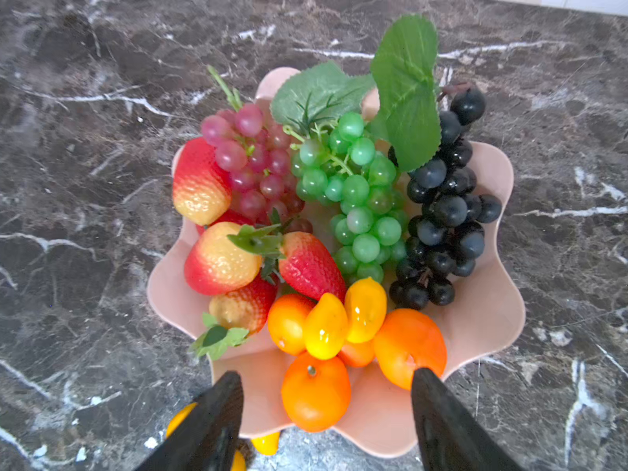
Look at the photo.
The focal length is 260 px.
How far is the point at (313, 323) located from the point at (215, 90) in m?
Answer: 0.269 meters
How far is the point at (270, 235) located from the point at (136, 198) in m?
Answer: 0.198 meters
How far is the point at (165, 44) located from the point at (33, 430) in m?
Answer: 0.391 meters
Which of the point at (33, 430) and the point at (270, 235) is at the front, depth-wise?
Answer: The point at (270, 235)
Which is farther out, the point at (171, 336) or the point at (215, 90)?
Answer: The point at (215, 90)
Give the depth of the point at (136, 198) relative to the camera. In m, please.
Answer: 0.285 meters
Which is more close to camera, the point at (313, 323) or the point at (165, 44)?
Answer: The point at (313, 323)
